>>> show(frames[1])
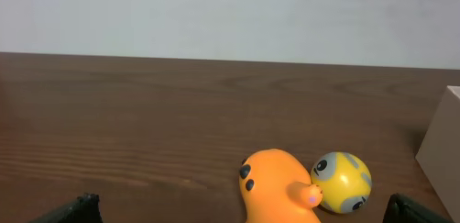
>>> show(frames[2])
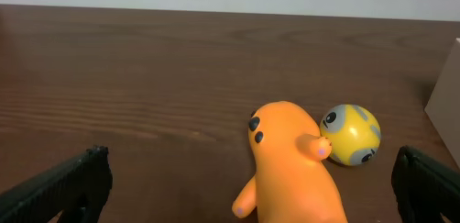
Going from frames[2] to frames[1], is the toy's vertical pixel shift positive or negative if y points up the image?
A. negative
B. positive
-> A
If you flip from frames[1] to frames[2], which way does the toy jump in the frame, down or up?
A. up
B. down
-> A
